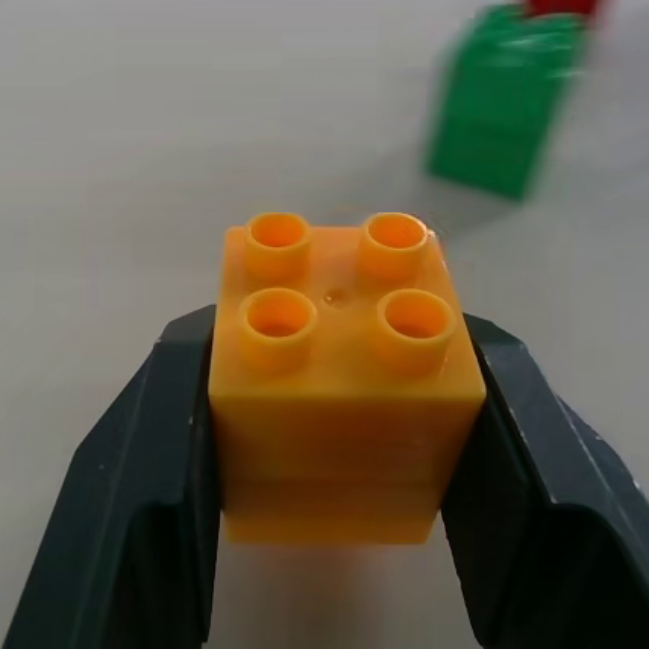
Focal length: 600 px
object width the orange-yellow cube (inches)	1.2
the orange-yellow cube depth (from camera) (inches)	2.6
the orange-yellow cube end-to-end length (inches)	1.8
